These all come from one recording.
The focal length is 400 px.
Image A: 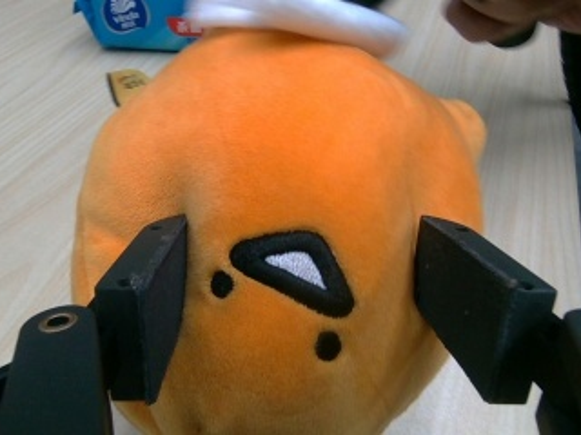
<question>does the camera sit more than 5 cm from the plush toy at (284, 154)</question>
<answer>Yes</answer>
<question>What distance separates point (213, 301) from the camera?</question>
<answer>8.0 cm</answer>
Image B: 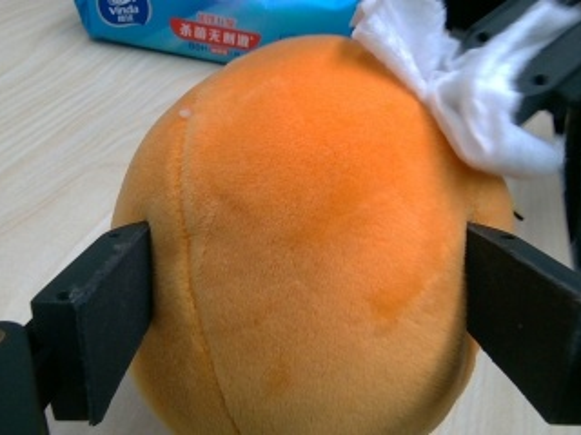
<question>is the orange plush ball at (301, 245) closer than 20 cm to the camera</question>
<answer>Yes</answer>
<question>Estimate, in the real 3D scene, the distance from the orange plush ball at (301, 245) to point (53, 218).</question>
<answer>15.2 cm</answer>
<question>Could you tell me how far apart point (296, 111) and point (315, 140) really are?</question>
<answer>0.8 cm</answer>
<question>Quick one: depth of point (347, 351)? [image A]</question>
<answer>7.8 cm</answer>
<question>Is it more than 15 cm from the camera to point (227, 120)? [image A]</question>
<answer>No</answer>
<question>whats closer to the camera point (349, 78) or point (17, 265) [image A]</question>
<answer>Point (349, 78)</answer>
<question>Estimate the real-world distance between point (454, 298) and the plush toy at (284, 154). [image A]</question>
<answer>4.5 cm</answer>
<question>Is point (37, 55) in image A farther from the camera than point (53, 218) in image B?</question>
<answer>Yes</answer>
